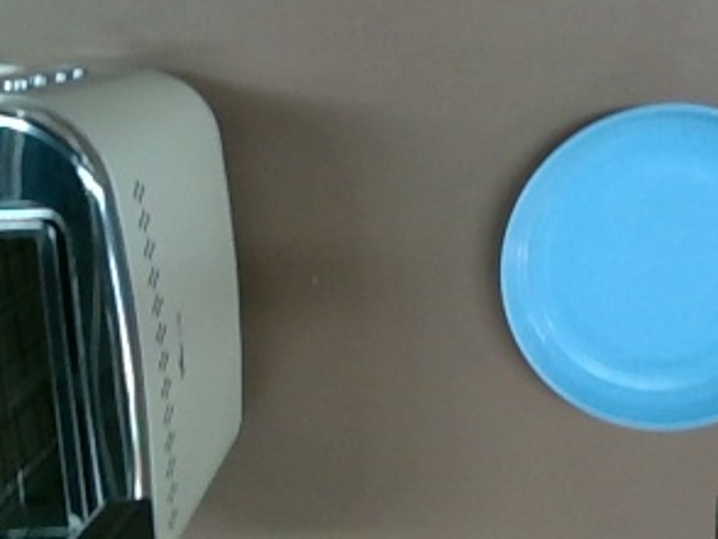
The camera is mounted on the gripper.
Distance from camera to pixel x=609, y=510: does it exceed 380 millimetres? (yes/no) Yes.
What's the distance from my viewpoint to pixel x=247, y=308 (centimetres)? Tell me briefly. Pixel x=247, y=308 is at a depth of 60.1 centimetres.
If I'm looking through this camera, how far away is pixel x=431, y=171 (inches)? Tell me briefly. Pixel x=431, y=171 appears at a camera distance of 22.2 inches.
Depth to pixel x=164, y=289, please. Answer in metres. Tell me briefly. Along the camera's viewing axis, pixel x=164, y=289 is 0.455 metres out.
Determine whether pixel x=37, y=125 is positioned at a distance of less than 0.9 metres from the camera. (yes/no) Yes.
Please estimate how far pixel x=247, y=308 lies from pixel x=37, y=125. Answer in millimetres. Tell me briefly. Pixel x=247, y=308 and pixel x=37, y=125 are 230 millimetres apart.
